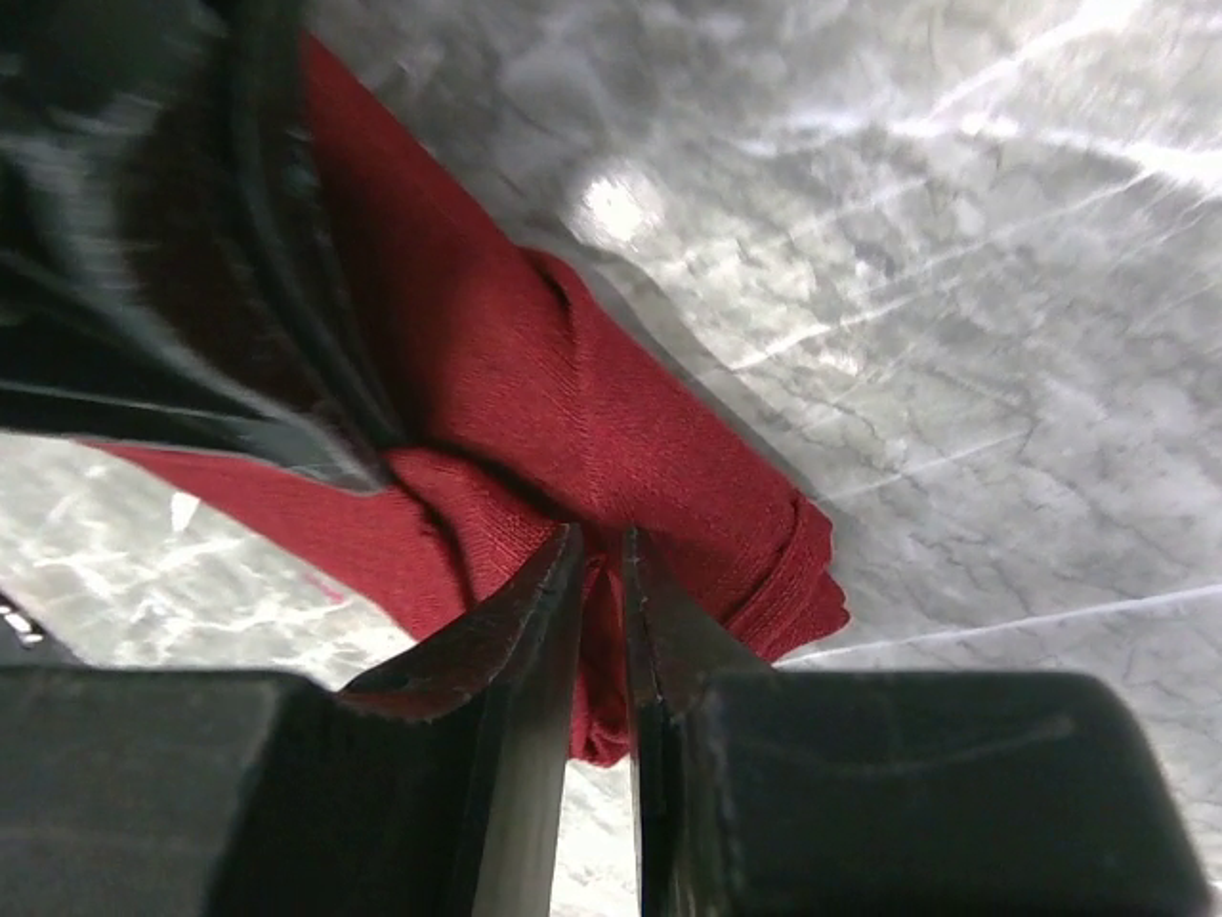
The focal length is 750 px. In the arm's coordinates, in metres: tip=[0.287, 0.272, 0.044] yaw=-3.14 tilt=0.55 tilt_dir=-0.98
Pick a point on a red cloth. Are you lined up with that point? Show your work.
Red cloth: at (548, 419)
Where the gripper would land: (610, 530)
Error right in the image ≈ -0.015 m
Error up in the image ≈ 0.022 m
Image right, in the arm's axes = (cos(yaw), sin(yaw)) = (cos(-3.14), sin(-3.14)) = (-1.000, -0.002)
Image up, in the arm's axes = (-sin(yaw), cos(yaw)) = (0.002, -1.000)
Move = error right · image right + error up · image up = -0.015 · (-1.000, -0.002) + 0.022 · (0.002, -1.000) = (0.015, -0.022) m
Goal = tip + move = (0.287, 0.272) + (0.015, -0.022) = (0.302, 0.250) m
Distance to move = √(0.015² + (-0.022)²) = 0.027 m
Lined up (within 0.02 m)? 0.027 ≥ 0.02, so no
